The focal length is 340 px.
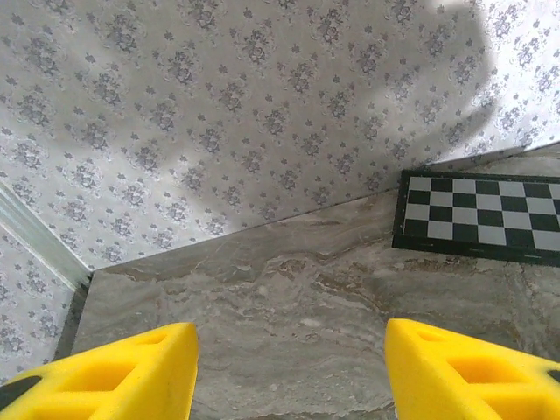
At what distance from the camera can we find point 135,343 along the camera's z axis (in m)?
0.077

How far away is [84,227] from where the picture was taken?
670mm

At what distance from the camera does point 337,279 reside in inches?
24.15

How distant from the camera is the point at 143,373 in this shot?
65mm

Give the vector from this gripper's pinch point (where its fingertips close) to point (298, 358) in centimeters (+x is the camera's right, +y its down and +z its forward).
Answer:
(2.1, 19.2, 43.3)

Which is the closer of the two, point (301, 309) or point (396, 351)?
point (396, 351)

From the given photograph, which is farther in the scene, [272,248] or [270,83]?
[272,248]

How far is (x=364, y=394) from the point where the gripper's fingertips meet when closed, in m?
0.451

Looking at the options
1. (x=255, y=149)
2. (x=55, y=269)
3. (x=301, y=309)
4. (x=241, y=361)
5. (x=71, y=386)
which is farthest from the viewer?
(x=55, y=269)

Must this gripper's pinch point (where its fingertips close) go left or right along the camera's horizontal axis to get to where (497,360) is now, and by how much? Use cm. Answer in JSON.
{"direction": "right", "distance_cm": 4.1}

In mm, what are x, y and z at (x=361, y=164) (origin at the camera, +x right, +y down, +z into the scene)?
(157, -92, 696)

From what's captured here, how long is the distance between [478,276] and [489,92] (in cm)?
34.5

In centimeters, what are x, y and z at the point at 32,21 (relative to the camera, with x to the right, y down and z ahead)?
(-32.6, -24.5, 44.1)

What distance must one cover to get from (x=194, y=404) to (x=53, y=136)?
47.2 cm

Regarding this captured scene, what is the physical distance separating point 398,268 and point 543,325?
21.7 cm

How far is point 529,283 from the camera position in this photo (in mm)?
536

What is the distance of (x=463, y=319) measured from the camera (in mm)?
517

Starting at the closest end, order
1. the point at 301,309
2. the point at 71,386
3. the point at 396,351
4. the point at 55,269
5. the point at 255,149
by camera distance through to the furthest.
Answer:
the point at 71,386
the point at 396,351
the point at 301,309
the point at 255,149
the point at 55,269

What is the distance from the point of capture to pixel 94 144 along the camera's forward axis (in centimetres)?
56.5

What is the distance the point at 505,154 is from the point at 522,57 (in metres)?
0.217

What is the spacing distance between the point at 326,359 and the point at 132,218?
1.477ft

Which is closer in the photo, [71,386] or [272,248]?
[71,386]

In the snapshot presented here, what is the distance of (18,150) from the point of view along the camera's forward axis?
548 mm

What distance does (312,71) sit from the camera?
55.2cm

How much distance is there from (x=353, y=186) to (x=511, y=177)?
0.297m

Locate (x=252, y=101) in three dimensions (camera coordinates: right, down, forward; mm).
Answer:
(-53, -180, 568)

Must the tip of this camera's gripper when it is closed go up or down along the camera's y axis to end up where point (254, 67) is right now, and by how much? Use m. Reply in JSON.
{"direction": "up", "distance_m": 0.257}
